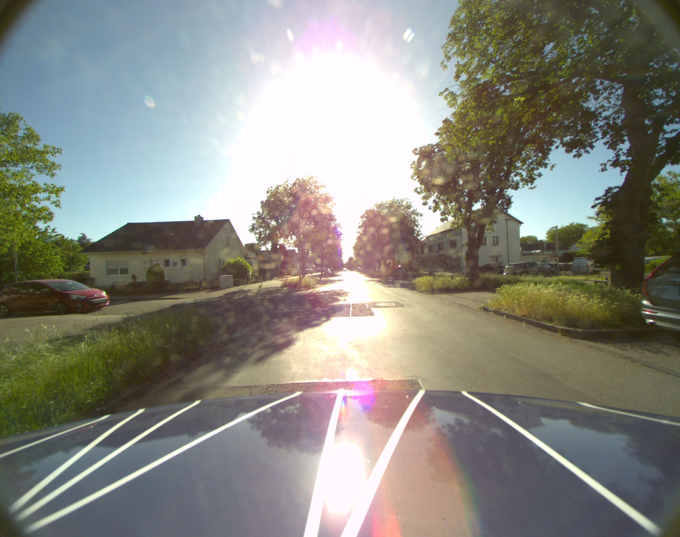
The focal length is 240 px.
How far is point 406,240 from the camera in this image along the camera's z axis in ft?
109

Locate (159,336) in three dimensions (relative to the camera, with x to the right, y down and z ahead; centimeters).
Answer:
(-342, 123, 449)

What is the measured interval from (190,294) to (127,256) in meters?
10.2

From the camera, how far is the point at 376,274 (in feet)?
118

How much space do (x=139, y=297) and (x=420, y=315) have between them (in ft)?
60.2

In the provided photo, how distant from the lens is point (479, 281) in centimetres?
1378

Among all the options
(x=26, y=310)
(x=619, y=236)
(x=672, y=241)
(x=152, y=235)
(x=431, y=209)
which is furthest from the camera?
(x=672, y=241)

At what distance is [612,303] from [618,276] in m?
1.73

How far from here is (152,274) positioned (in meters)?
18.1

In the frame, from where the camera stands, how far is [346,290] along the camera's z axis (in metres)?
16.5

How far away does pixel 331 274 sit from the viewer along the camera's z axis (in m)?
50.1

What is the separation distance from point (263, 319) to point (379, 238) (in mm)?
33604

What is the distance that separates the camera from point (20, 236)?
30.4 ft

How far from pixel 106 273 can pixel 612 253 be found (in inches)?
1283

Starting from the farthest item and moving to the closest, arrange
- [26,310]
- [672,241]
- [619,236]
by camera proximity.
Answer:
[672,241], [26,310], [619,236]

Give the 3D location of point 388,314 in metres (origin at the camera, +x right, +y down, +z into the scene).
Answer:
(1.64, 1.50, 8.36)

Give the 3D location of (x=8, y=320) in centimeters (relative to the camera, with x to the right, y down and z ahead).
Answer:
(-1290, 191, 925)

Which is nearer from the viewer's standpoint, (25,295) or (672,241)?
(25,295)

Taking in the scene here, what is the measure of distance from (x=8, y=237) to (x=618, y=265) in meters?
21.5

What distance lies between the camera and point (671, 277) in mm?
3805

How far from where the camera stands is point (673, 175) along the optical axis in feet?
98.1

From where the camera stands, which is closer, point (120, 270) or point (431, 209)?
point (431, 209)

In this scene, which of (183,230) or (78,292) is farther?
(183,230)
